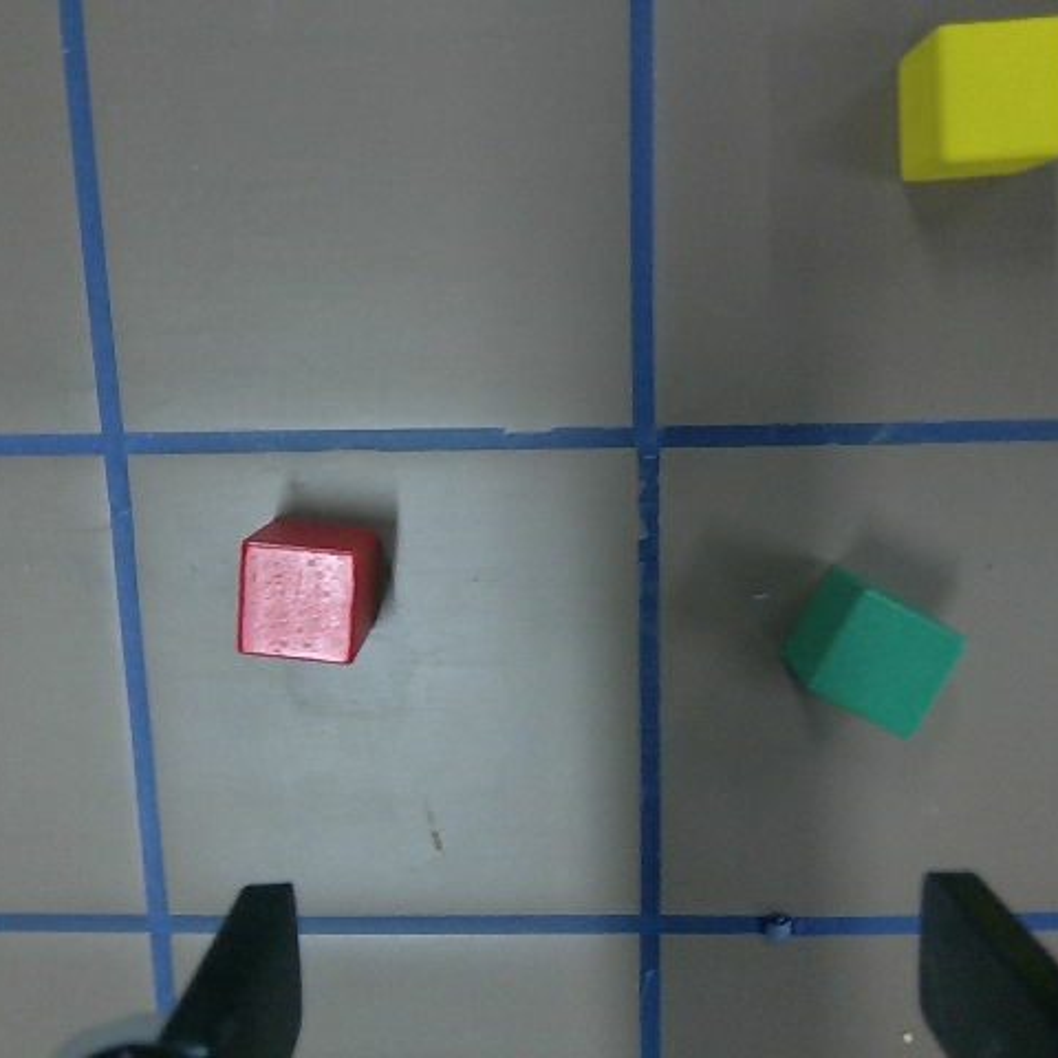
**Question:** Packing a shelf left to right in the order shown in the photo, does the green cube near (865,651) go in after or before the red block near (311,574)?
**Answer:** After

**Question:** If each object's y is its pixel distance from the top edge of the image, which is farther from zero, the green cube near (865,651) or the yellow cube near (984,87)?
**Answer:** The green cube

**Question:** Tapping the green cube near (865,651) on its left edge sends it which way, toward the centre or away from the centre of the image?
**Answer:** Away from the centre

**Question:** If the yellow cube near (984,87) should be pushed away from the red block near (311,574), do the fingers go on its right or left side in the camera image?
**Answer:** Left

